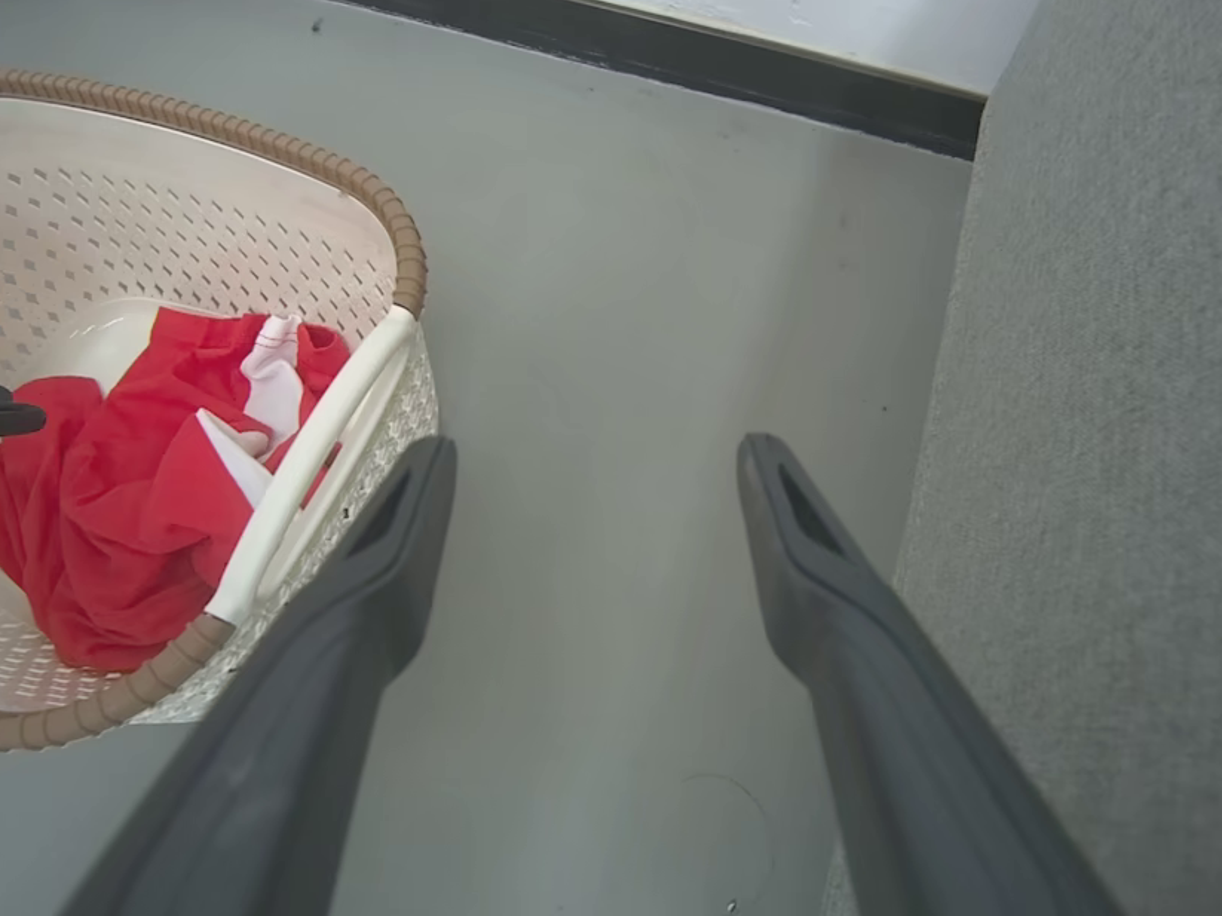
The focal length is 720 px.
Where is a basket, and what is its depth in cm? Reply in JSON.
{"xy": [51, 201], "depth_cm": 36.6}
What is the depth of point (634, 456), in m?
0.396
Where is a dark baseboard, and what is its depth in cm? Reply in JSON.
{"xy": [691, 57], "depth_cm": 49.5}
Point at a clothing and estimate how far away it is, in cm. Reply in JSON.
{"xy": [104, 505], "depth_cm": 31.3}
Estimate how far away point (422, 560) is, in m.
0.093
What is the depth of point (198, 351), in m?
0.396
